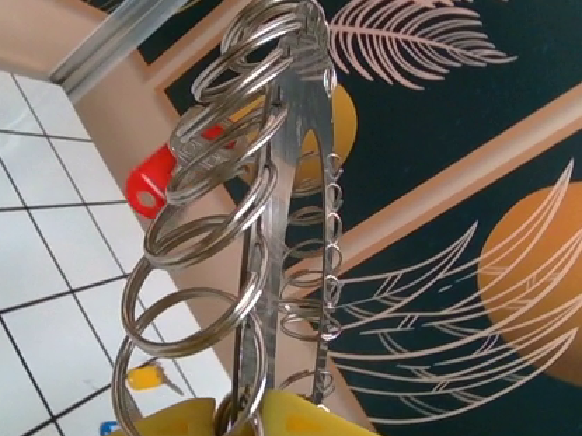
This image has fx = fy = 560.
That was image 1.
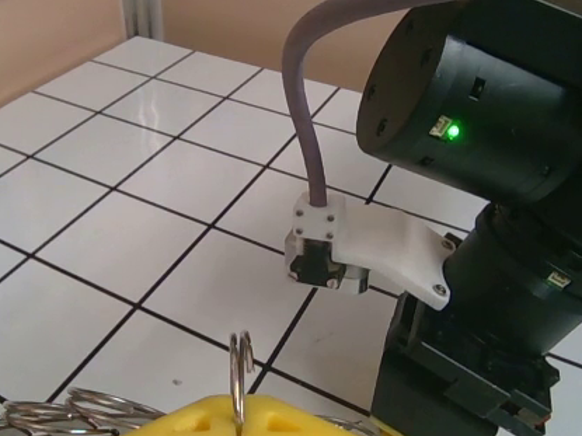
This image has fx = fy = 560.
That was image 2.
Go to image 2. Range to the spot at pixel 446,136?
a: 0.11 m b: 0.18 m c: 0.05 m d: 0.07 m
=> b
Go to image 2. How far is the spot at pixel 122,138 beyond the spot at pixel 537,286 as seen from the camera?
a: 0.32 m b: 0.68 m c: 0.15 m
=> a
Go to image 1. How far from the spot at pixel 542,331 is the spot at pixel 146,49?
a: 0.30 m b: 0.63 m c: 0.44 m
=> b
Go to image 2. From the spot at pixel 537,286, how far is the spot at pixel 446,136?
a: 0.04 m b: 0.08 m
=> b
